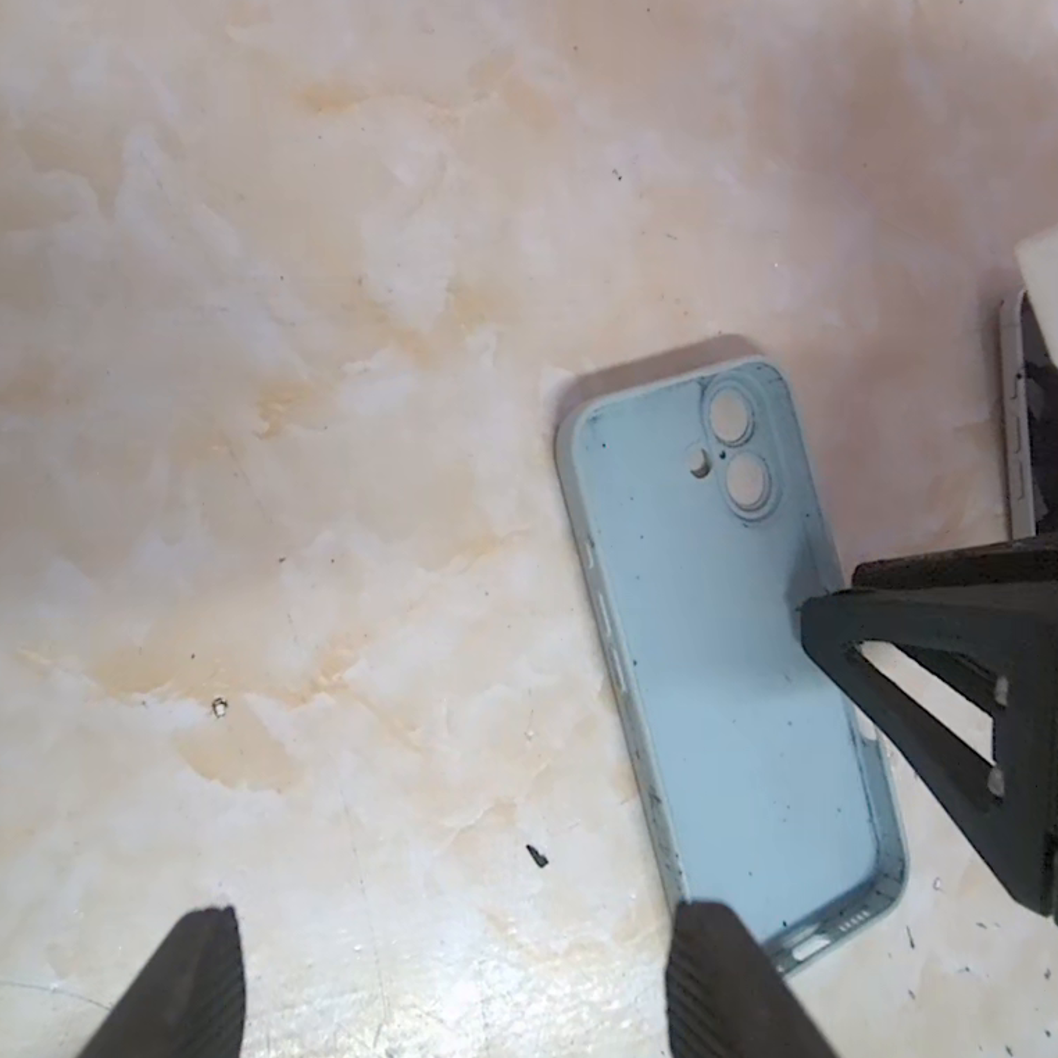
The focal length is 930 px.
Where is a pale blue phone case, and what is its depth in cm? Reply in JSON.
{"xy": [762, 776], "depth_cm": 25.6}
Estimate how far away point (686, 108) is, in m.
0.27
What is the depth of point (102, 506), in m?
0.20
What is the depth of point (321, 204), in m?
0.23
